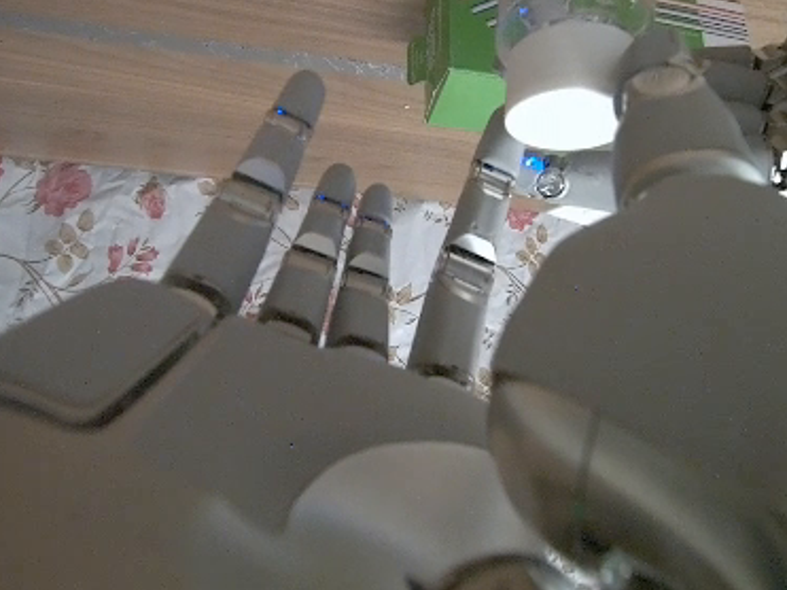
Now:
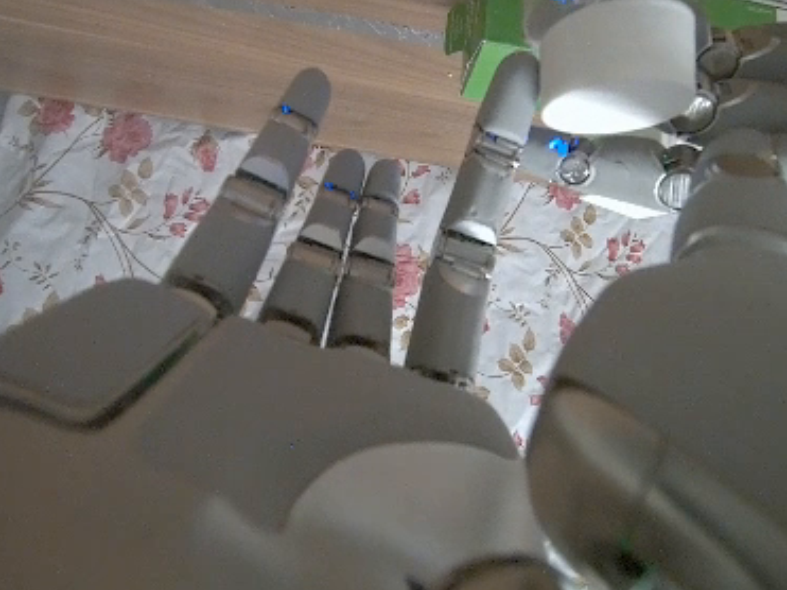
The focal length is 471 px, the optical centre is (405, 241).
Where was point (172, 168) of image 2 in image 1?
[116, 219]
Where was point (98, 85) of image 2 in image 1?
[31, 136]
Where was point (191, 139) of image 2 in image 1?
[136, 186]
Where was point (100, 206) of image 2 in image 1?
[35, 265]
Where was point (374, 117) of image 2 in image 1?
[330, 153]
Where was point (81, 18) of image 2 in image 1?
[16, 65]
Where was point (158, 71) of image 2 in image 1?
[100, 117]
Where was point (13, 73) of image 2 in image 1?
out of view
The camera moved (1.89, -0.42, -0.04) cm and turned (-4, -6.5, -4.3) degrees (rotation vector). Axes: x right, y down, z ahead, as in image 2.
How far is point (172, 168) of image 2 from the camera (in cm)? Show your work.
Same point in image 1: (116, 219)
Lens distortion: small
Without the rotation = (116, 219) rotated by (4, 6.5, 4.3) degrees = (187, 170)
Disparity in x = 187 - 172 = 15 px
Pixels from centre = 187 - 405 = -218 px
Depth = (focal length × move right - pixels from centre × move ahead) / disparity = (471 × 1.89 - (-218) × (-0.04)) / 15 = (890.19 - 8.72) / 15 = 881.47 / 15 = 58.8 cm
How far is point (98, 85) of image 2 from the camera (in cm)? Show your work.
Same point in image 1: (31, 136)
Lens distortion: small, but non-square pixels can throw off triangulation
Depth ≈ 51.8 cm
